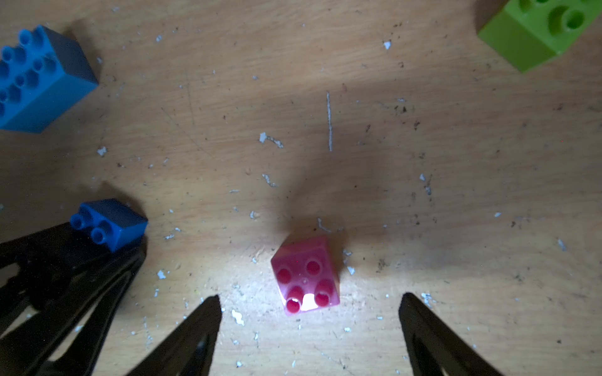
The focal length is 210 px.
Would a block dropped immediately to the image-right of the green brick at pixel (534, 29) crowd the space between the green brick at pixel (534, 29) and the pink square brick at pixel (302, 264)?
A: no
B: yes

A

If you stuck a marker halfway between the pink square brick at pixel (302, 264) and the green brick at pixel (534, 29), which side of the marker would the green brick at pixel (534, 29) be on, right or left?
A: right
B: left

A

